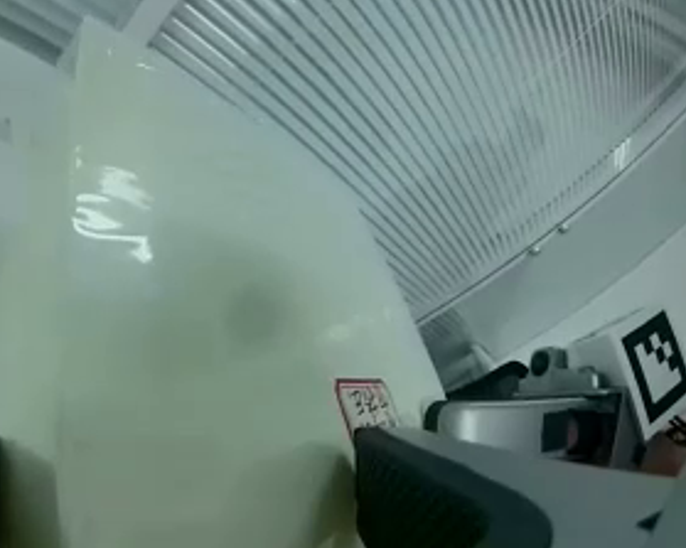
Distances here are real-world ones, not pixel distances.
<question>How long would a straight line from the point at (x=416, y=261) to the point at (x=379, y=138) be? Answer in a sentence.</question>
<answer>It's about 39.2 centimetres.</answer>
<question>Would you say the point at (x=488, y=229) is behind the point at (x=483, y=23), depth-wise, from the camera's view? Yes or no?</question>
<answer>yes</answer>
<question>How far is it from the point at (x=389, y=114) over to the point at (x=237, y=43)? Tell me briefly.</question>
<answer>Close to 25.9 centimetres.</answer>
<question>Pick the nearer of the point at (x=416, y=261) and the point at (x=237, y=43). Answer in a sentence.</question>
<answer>Pretty sure it's the point at (x=237, y=43).</answer>
